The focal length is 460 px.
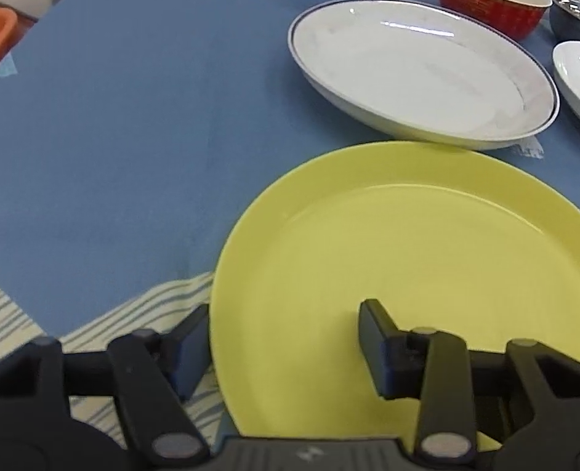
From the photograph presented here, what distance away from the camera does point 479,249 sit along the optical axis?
185 millimetres

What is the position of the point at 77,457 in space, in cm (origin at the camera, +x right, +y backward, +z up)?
(-3.1, -5.7, -3.3)

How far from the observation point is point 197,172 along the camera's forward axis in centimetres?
22.1

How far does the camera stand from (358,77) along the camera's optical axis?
0.276 m

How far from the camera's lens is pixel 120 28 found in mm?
321

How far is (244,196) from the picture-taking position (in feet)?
0.699

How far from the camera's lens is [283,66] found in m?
0.291

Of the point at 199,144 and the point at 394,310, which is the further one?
the point at 199,144

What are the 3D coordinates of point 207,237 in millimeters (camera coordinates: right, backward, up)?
(-35, -195, -1)

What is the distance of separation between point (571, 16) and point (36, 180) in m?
0.440

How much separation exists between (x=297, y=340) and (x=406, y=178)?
0.094 metres

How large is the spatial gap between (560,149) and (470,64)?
90 millimetres

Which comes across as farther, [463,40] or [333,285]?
[463,40]

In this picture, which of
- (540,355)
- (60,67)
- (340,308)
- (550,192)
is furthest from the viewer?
(60,67)

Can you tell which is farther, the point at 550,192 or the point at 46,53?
the point at 46,53

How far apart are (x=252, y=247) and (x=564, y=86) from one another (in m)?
0.242

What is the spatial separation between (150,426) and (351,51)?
0.917 feet

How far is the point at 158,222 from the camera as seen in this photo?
19.9 cm

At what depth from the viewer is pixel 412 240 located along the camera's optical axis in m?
0.187

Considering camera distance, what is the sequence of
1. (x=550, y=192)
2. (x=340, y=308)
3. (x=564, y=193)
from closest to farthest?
(x=340, y=308) → (x=550, y=192) → (x=564, y=193)

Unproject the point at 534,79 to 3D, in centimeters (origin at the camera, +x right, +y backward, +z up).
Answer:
(16.4, -26.5, 10.3)

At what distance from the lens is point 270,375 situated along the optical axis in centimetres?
14.6

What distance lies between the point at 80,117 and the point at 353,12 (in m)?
0.203
